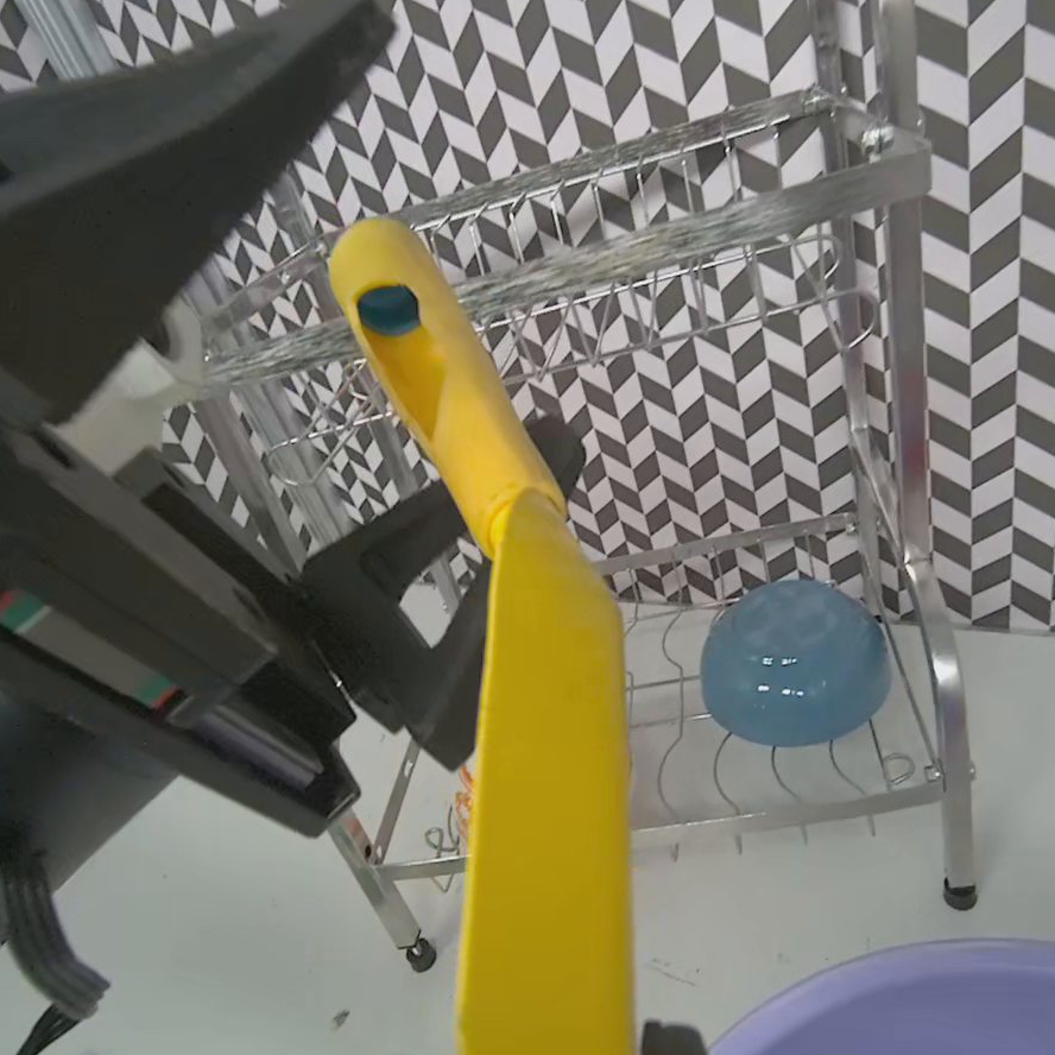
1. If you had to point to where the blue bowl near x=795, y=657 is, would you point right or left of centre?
right
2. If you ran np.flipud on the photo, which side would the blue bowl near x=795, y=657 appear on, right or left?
right
